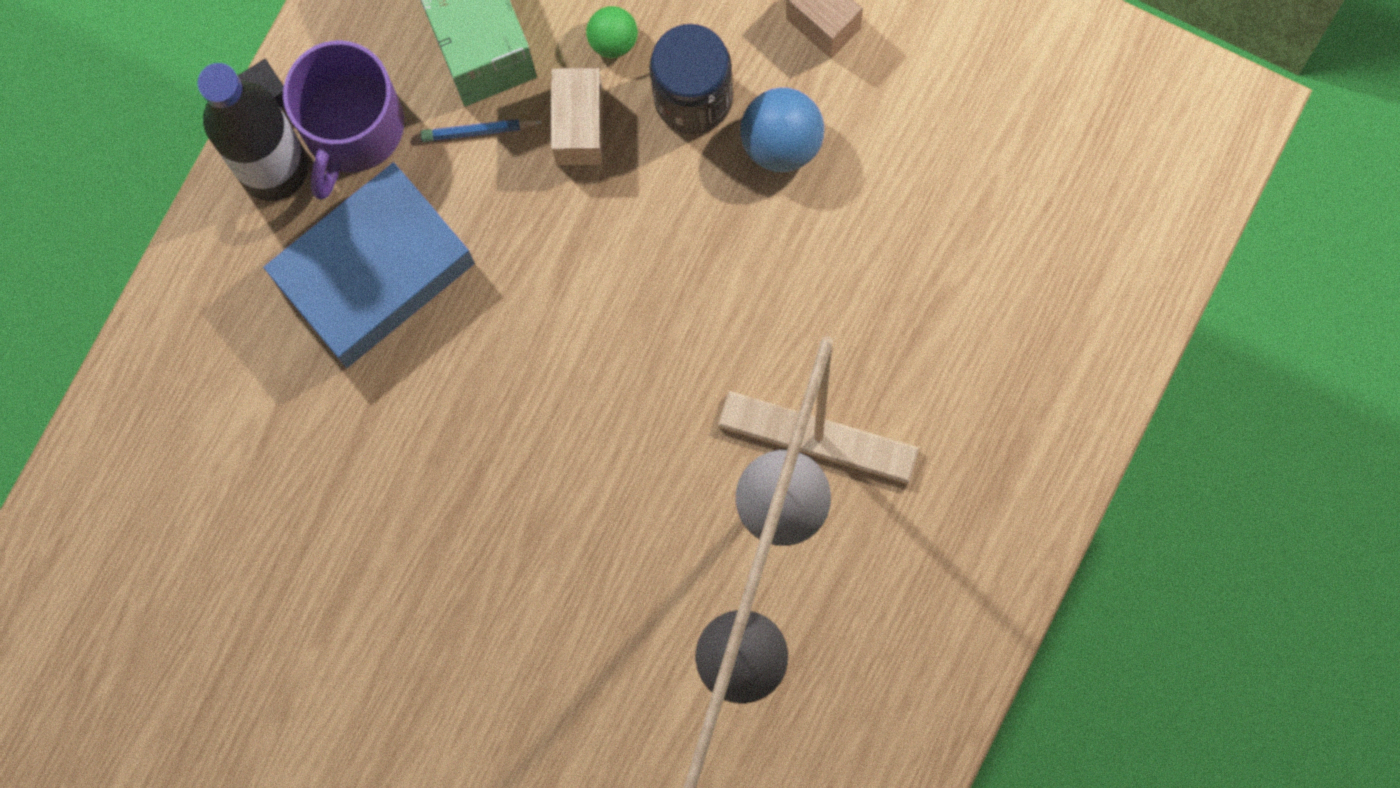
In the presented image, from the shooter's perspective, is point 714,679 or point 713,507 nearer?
point 714,679

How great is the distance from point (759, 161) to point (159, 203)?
110.8 centimetres

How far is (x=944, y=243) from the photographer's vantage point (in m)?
2.273

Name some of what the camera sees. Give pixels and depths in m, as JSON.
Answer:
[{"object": "ball", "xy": [797, 504], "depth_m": 1.905}, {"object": "jar", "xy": [691, 78], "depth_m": 2.199}]

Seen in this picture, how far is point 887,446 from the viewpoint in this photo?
2.230 m

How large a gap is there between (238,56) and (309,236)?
3.245 feet

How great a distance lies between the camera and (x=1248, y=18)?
10.002 feet

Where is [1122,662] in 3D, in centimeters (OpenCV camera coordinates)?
(45.7, 29.1, 301.4)

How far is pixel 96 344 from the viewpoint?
2276 millimetres

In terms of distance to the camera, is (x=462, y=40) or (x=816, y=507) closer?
(x=816, y=507)

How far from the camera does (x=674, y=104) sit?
2218 mm

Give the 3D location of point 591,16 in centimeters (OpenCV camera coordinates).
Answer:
(-8.9, -31.0, 228.7)

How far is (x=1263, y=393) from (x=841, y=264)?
0.947 metres

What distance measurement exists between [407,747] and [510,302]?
0.369 m

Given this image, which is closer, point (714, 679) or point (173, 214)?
point (714, 679)

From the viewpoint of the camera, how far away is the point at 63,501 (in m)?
2.252

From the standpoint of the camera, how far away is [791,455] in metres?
1.861

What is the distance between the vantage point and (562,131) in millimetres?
2247
